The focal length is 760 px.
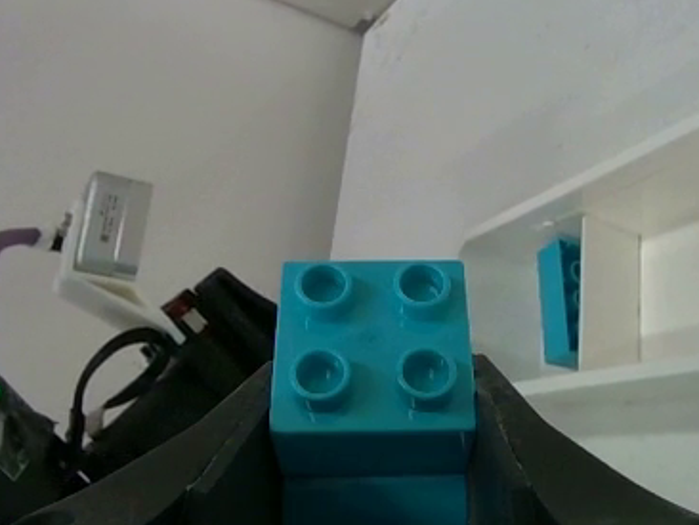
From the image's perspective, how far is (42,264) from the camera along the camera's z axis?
2.546 ft

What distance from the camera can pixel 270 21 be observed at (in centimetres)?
91.5

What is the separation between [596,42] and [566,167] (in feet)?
0.257

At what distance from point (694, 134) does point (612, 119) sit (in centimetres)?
14.9

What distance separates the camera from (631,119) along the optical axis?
15.99 inches

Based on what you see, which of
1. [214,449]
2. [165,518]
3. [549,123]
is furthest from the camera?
[549,123]

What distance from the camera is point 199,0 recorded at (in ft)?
2.897

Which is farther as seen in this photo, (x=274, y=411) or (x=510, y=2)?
(x=510, y=2)

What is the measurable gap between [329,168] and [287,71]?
0.414 feet

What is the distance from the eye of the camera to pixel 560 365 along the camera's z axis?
374 millimetres

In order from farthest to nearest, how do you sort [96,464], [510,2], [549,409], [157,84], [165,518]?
[157,84] → [510,2] → [549,409] → [96,464] → [165,518]

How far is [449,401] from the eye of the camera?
0.384 ft

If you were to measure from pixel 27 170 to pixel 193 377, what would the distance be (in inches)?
21.81

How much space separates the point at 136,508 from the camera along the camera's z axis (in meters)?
0.079

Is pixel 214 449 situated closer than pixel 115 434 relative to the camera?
Yes

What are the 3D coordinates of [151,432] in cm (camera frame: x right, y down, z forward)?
(-7.9, 6.8, 30.7)

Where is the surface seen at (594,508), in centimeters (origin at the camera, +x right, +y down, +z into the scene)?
(2.5, 2.5, 7.3)

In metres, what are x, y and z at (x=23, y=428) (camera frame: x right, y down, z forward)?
(-0.113, 0.058, 0.269)

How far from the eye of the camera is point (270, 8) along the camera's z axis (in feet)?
3.010

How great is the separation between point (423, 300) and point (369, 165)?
65.1cm

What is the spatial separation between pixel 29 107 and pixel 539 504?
81.5 centimetres

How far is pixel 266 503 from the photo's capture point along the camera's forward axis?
4.40 inches

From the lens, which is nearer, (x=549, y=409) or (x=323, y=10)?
(x=549, y=409)
